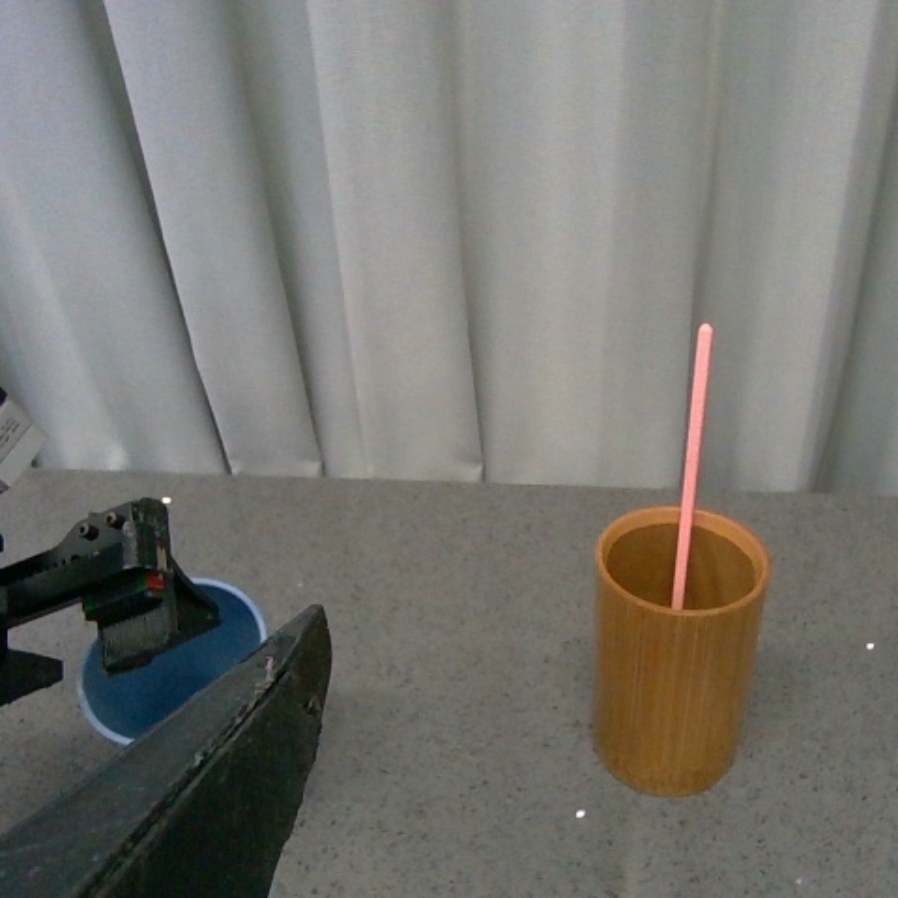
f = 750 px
Which appears later when sweeping across the photo from left to right, the salmon-pink chopstick at [685, 504] or the blue cup at [120, 715]?
the salmon-pink chopstick
Treating the image as a 2D array with row 0 at the bottom, is the blue cup at [120, 715] in a lower-numbered row than the salmon-pink chopstick at [685, 504]?
yes
If motion from the salmon-pink chopstick at [685, 504]'s position to the blue cup at [120, 715]'s position continued one more equal step, would it end up to the right or left of the blue cup at [120, 715]?
left
